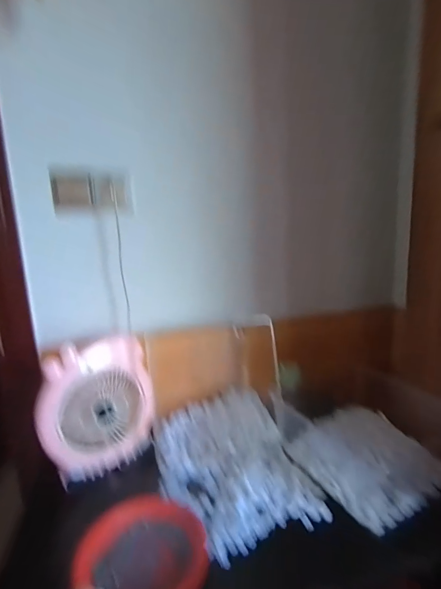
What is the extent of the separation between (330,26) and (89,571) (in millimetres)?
1162

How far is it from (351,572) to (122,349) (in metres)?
0.640

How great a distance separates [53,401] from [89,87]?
67.8 centimetres

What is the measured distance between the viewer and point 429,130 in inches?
25.37

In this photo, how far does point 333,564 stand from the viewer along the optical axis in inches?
23.97

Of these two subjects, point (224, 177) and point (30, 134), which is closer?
point (30, 134)

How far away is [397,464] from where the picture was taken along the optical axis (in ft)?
2.199

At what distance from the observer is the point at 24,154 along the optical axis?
0.701 m

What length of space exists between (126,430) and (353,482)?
1.677 feet

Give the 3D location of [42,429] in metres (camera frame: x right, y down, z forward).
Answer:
(-0.372, 0.281, 0.669)

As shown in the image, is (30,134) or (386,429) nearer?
(30,134)

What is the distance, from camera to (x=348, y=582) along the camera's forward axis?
0.583m

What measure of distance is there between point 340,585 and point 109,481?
50.4cm

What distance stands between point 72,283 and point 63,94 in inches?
16.68

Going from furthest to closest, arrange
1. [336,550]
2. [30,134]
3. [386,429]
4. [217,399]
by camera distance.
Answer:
[217,399] → [386,429] → [30,134] → [336,550]

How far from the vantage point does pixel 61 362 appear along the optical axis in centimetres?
70.6

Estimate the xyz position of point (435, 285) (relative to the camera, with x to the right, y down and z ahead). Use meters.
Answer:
(0.455, -0.018, 0.678)

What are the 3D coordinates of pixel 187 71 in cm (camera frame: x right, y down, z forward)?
(-7.8, -53.0, 76.3)

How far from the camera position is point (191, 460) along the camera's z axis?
743 mm

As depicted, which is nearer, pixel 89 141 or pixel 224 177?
pixel 89 141

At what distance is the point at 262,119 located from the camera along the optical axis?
0.841 m

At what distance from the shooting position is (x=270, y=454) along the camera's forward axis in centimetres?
74.1

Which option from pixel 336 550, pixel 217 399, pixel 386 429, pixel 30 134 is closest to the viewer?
pixel 336 550
